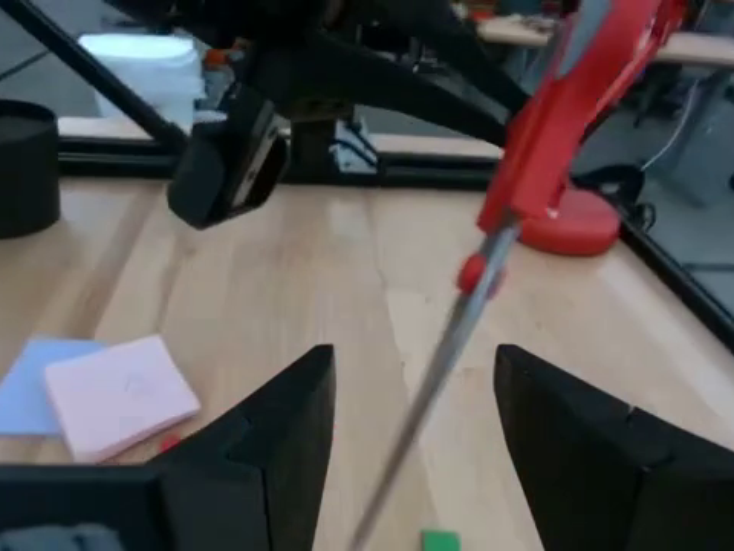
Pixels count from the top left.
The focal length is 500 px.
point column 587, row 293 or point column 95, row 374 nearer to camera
point column 95, row 374
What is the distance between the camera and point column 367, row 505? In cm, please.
28.7cm
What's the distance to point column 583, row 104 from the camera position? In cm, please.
11.4cm
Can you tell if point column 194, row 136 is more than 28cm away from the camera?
nope
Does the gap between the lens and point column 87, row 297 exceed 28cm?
yep
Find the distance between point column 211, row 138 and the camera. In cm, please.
17.2cm
